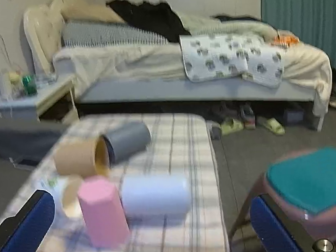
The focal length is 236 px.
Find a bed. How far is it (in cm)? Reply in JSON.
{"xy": [134, 89], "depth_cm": 149.2}
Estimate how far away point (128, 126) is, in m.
0.52
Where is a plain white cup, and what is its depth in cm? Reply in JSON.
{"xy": [156, 196], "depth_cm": 32.9}
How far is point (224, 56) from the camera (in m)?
1.35
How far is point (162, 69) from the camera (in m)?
1.44
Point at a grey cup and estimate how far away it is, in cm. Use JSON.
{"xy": [126, 140], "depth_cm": 49.5}
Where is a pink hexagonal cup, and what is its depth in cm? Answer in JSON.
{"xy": [103, 212], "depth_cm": 28.3}
